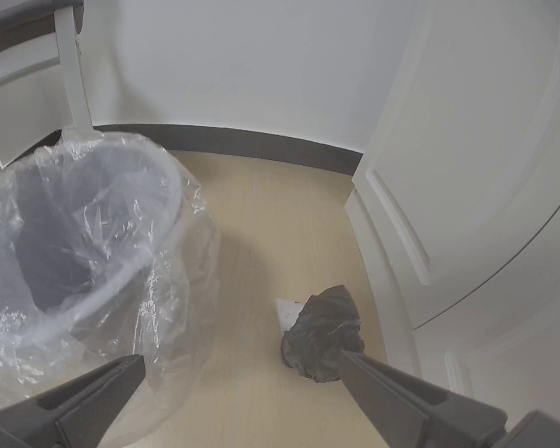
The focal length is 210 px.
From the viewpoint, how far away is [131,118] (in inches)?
22.68

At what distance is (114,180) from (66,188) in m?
0.06

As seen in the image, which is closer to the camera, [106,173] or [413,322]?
[106,173]

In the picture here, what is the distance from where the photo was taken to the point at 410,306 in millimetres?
293

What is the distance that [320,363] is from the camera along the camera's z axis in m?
0.19

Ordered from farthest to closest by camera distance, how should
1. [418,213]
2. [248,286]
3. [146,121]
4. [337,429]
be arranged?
[146,121]
[248,286]
[418,213]
[337,429]

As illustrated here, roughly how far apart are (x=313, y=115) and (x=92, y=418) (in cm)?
74.7

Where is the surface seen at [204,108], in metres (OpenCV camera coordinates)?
(-0.220, -0.367, 0.600)

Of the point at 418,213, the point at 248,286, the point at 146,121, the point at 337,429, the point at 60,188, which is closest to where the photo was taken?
the point at 60,188

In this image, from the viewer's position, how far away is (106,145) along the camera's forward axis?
17.9cm

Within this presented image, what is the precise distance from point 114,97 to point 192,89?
0.27 meters

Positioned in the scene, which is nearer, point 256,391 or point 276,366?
point 256,391

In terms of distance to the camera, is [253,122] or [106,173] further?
[253,122]

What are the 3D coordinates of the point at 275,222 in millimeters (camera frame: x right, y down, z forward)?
(-11, -4, 508)

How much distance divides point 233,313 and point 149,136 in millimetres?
655

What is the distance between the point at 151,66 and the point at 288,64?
400 millimetres

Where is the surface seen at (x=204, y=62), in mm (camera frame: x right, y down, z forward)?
(-191, -470, 510)

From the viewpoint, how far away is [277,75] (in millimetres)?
559

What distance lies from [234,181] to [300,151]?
0.862ft

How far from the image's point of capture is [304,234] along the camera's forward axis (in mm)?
502

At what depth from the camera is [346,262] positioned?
0.47m

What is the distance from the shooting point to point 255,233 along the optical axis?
46.6 centimetres

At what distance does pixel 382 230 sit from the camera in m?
0.41
